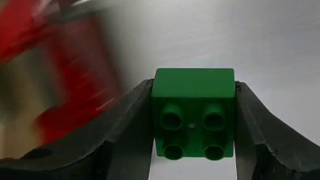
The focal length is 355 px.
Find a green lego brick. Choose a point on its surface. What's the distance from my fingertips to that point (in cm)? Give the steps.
Where the fingertips would meet: pixel (194, 90), depth ≈ 14.9 cm
Green lego brick: pixel (193, 113), depth ≈ 13.0 cm
Ahead = object depth − fingertip depth = 13.0 − 14.9 = -1.9 cm
Right of the fingertips ≈ 0.0 cm
Down from the fingertips ≈ 0.6 cm
Distance = √(ahead² + right² + down²) = √((-1.9)² + 0.0² + 0.6²) = 2.0 cm
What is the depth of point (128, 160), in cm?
9.7
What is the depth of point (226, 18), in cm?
23.6
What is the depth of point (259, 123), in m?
0.097
